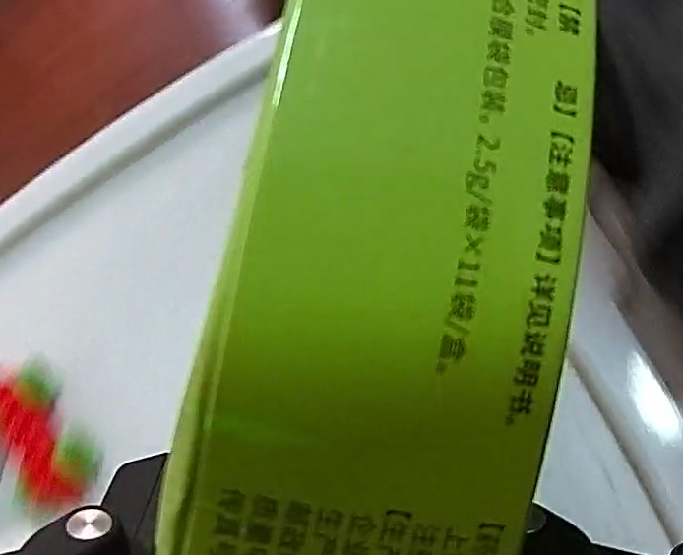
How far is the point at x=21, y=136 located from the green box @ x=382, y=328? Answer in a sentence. My estimate is 107 centimeters.
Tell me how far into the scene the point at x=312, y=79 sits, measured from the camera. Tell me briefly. About 6 centimeters.
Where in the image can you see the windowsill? There isn't a windowsill in this view.
